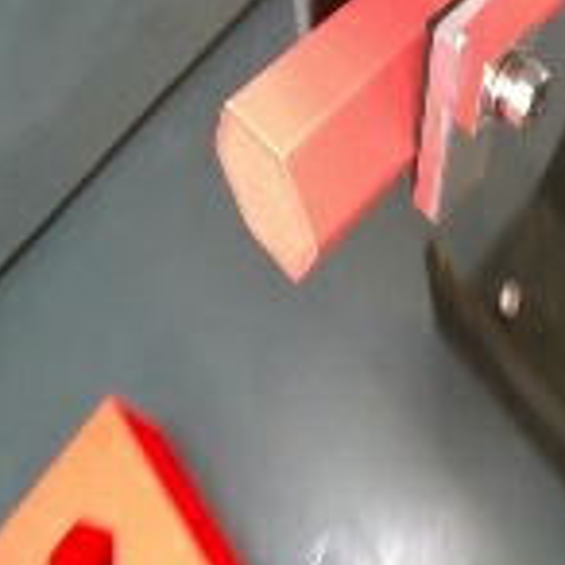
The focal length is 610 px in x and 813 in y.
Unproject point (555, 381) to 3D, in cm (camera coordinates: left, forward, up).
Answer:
(-12.9, 27.7, -3.5)

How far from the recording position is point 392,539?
0.287 meters

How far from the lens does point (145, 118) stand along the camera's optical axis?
407 mm

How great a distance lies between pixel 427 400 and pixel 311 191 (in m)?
0.203

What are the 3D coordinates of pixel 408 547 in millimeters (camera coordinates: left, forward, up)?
(-59, 284, -93)

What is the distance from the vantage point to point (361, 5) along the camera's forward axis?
0.128m

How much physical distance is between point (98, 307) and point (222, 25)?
157 mm

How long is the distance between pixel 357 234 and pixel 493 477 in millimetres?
121

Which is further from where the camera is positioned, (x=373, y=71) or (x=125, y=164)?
(x=125, y=164)

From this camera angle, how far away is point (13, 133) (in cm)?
38.3

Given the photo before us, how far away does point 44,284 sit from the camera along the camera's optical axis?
0.391 metres

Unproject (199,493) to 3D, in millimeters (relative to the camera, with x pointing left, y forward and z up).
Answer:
(42, 323, -81)

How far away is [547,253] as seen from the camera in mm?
296

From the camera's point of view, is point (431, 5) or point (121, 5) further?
point (121, 5)

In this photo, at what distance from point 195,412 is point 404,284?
124 millimetres

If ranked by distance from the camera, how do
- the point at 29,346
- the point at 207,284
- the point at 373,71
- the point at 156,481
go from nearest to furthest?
the point at 373,71 → the point at 156,481 → the point at 207,284 → the point at 29,346

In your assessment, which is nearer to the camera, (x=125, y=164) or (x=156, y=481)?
(x=156, y=481)

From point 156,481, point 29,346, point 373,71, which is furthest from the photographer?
point 29,346

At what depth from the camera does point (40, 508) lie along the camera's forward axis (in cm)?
29.0

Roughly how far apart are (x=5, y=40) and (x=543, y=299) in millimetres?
324

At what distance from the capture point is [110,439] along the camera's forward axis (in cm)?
29.0

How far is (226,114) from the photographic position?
0.122m

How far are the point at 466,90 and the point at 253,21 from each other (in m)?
0.317
